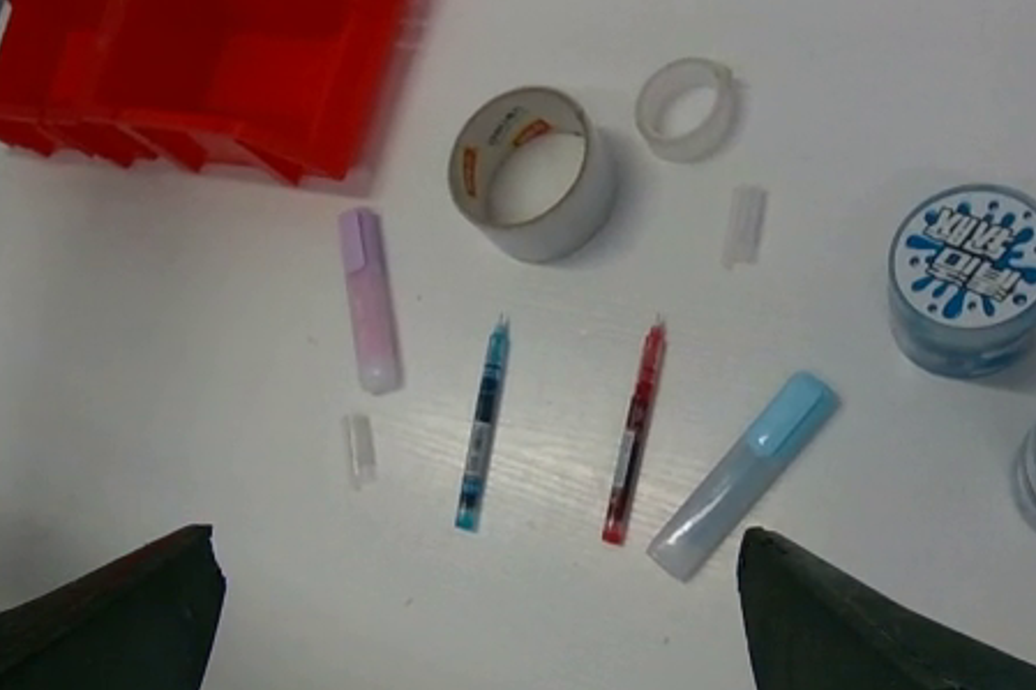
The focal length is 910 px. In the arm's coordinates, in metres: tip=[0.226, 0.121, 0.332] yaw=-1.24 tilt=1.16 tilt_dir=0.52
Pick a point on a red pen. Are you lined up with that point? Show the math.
Red pen: pixel (637, 421)
Spot straight below the gripper: (770, 624)
Gap right in the picture ≈ -0.059 m
Gap up in the picture ≈ 0.104 m
Picture right, in the arm's axes = (cos(yaw), sin(yaw)) = (cos(-1.24), sin(-1.24)) = (0.325, -0.946)
Picture up, in the arm's axes = (-sin(yaw), cos(yaw)) = (0.946, 0.325)
Move = gap right × picture right + gap up × picture up = -0.059 × (0.325, -0.946) + 0.104 × (0.946, 0.325) = (0.079, 0.090) m
New position = tip + move = (0.226, 0.121) + (0.079, 0.090) = (0.305, 0.211) m
Distance to move = √(0.079² + 0.090²) = 0.120 m
Lined up (within 0.02 m)? 0.120 ≥ 0.02, so no
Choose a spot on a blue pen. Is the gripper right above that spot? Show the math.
Blue pen: pixel (483, 425)
Spot straight below the gripper: (770, 624)
Gap right in the picture ≈ -0.148 m
Gap up in the picture ≈ 0.110 m
Picture right, in the arm's axes = (cos(yaw), sin(yaw)) = (cos(-1.24), sin(-1.24)) = (0.325, -0.946)
Picture up, in the arm's axes = (-sin(yaw), cos(yaw)) = (0.946, 0.325)
Move = gap right × picture right + gap up × picture up = -0.148 × (0.325, -0.946) + 0.110 × (0.946, 0.325) = (0.056, 0.176) m
New position = tip + move = (0.226, 0.121) + (0.056, 0.176) = (0.282, 0.297) m
Distance to move = √(0.056² + 0.176²) = 0.185 m
Lined up (within 0.02 m)? 0.185 ≥ 0.02, so no
